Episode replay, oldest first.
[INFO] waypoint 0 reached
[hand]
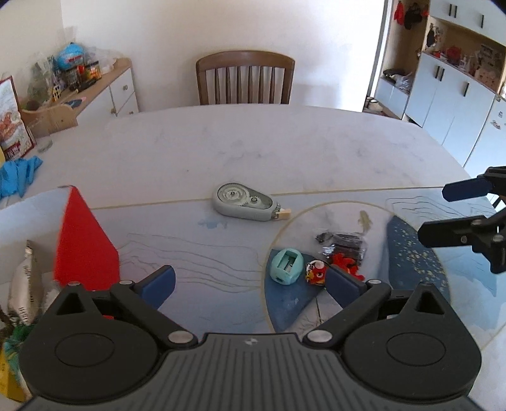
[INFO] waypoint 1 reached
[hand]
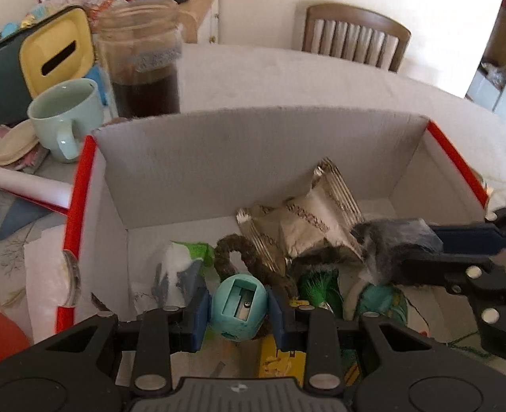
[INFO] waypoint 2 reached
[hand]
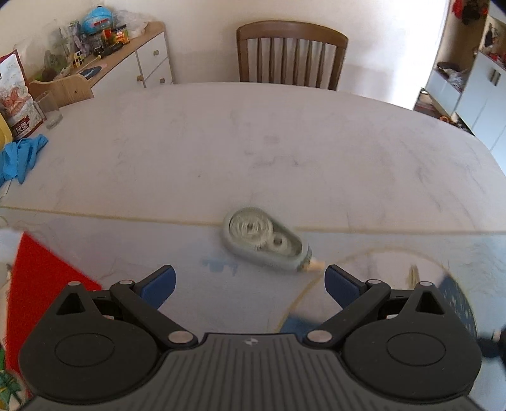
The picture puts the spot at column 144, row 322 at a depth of 65 millimeters.
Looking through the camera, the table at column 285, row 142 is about 295 millimeters away.
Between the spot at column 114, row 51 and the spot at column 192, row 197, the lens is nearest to the spot at column 192, row 197.
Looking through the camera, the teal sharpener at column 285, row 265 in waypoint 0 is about 219 millimeters away.
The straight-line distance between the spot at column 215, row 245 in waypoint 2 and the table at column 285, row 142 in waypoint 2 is 163 millimeters.
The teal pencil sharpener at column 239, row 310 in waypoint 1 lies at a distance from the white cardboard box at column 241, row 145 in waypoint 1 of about 120 millimeters.
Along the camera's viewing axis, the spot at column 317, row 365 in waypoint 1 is 65 millimeters out.
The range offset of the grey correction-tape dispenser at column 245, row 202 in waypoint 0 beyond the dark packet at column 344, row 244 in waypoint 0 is 56 millimeters.
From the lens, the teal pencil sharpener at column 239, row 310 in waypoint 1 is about 138 millimeters away.
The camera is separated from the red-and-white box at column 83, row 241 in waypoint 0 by 156 millimeters.
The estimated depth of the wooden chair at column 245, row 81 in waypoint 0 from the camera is 991 millimeters.
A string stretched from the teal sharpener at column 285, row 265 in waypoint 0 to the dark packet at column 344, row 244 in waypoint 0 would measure 64 millimeters.
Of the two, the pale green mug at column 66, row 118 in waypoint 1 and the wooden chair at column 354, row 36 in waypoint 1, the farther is the wooden chair.
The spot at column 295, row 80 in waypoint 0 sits 1069 millimeters from the camera.
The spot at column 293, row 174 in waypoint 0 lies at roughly 340 millimeters from the camera.
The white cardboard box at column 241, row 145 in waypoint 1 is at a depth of 212 millimeters.
